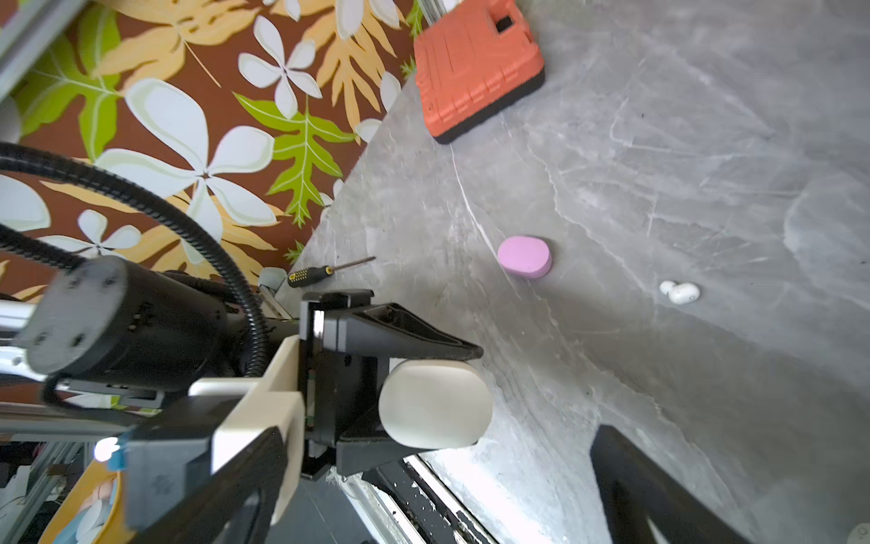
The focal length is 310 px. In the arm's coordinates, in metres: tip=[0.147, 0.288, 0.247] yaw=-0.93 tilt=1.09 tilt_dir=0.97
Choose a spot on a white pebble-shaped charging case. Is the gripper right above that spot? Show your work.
White pebble-shaped charging case: at (435, 405)
Going straight down, the gripper lands at: (572, 454)
Offset right in the image ~ -0.031 m
Offset up in the image ~ 0.019 m
Image right, in the arm's axes = (cos(yaw), sin(yaw)) = (cos(-0.93), sin(-0.93)) = (0.598, -0.802)
Image up, in the arm's axes = (-sin(yaw), cos(yaw)) = (0.802, 0.598)
Move = offset right * image right + offset up * image up = -0.031 * (0.598, -0.802) + 0.019 * (0.802, 0.598) = (-0.003, 0.036) m
Target = tip + move = (0.147, 0.288) + (-0.003, 0.036) = (0.144, 0.324) m
Length of the move = sqrt((-0.003)**2 + 0.036**2) = 0.036 m
Lined up (within 0.02 m)? 0.036 >= 0.02, so no
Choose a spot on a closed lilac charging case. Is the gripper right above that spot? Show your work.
Closed lilac charging case: at (524, 256)
Going straight down, the gripper lands at: (572, 454)
Offset right in the image ~ -0.005 m
Offset up in the image ~ 0.179 m
Image right, in the arm's axes = (cos(yaw), sin(yaw)) = (cos(-0.93), sin(-0.93)) = (0.598, -0.802)
Image up, in the arm's axes = (-sin(yaw), cos(yaw)) = (0.802, 0.598)
Move = offset right * image right + offset up * image up = -0.005 * (0.598, -0.802) + 0.179 * (0.802, 0.598) = (0.141, 0.111) m
Target = tip + move = (0.147, 0.288) + (0.141, 0.111) = (0.288, 0.399) m
Length of the move = sqrt(0.141**2 + 0.111**2) = 0.179 m
Lined up (within 0.02 m)? 0.179 >= 0.02, so no
